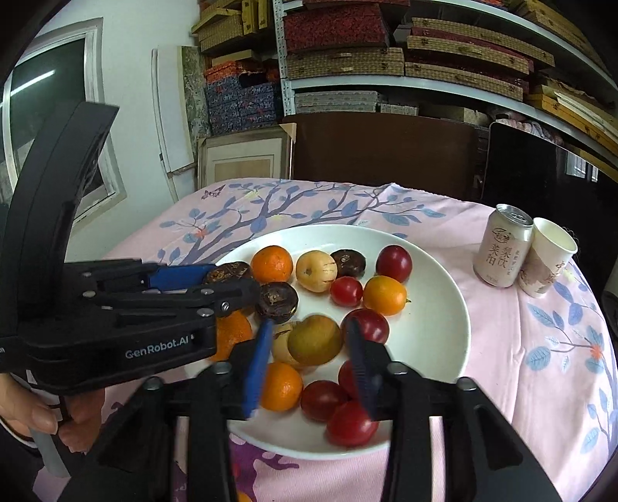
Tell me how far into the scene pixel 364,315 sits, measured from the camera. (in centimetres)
~17.1 centimetres
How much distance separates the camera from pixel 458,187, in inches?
~32.4 inches
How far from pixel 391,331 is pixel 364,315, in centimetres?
~4.7 centimetres
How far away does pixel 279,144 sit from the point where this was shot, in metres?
~1.021 metres
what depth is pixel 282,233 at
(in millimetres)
~290 millimetres
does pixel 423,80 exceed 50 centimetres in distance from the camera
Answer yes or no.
yes
